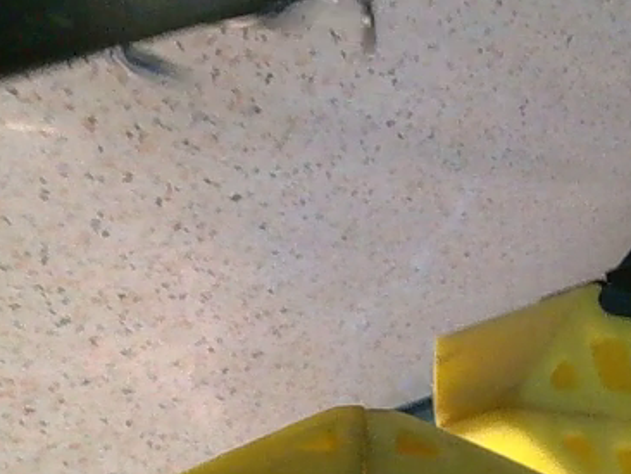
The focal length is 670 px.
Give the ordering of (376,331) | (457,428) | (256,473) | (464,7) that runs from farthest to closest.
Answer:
1. (376,331)
2. (464,7)
3. (457,428)
4. (256,473)

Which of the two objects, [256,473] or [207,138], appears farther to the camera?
[207,138]

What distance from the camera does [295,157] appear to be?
0.807ft

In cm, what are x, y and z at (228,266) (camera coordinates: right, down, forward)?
(-3.4, 1.1, 26.5)

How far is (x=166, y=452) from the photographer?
335 mm

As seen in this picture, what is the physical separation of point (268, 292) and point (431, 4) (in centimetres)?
13.8

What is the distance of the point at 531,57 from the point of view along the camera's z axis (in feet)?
0.979

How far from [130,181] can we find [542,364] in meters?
0.142

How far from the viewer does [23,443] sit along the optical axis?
0.262 metres

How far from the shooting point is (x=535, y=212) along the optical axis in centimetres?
42.9

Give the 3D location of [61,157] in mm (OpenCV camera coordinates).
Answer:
(-69, -22, 186)

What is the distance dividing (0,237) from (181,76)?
0.221ft

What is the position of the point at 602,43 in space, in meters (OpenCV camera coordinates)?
(0.148, -0.099, 0.332)

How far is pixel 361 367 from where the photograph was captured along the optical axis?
417mm

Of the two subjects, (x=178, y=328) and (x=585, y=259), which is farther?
(x=585, y=259)

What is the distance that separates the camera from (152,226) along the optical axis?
225mm

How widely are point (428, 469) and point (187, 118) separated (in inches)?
5.99

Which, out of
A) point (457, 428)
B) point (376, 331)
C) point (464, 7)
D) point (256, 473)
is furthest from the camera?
point (376, 331)

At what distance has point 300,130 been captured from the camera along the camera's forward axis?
0.237m

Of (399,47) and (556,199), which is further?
(556,199)

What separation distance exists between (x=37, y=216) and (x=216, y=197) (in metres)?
0.061

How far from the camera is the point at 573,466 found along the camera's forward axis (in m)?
0.099

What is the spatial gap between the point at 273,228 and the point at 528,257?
0.893ft
